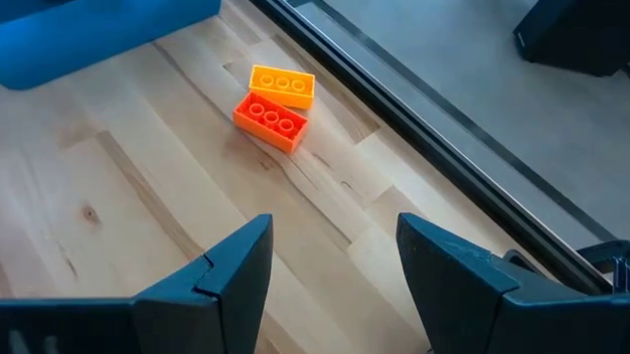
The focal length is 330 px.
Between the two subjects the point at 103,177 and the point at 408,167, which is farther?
the point at 408,167

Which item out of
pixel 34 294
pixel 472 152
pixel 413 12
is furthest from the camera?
pixel 413 12

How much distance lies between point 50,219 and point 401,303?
0.281 metres

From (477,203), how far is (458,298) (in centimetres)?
28.2

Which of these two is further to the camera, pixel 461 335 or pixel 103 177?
pixel 103 177

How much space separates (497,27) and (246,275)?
2.526m

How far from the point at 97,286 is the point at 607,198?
2004 mm

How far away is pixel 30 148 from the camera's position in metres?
0.271

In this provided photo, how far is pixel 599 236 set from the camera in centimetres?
141.4

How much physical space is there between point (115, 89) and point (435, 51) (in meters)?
1.880

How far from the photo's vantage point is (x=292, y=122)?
31.4 cm

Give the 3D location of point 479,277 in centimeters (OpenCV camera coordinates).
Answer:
(3.4, 2.0, 6.7)

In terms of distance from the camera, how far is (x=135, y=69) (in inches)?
13.01

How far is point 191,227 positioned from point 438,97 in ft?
5.417

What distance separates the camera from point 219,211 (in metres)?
0.275

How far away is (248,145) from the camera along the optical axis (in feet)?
1.024

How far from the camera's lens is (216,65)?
35.4 cm

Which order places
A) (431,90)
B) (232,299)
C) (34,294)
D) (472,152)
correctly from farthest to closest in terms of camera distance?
(431,90)
(472,152)
(34,294)
(232,299)

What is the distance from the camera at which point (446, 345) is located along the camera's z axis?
0.262 feet

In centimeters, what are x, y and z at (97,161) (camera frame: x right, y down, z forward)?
(-18.6, -1.3, 27.6)

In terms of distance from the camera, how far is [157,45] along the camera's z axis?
352 mm

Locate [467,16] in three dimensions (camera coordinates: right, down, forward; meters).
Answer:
(0.976, -1.026, 2.085)

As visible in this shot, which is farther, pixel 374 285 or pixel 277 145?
pixel 277 145
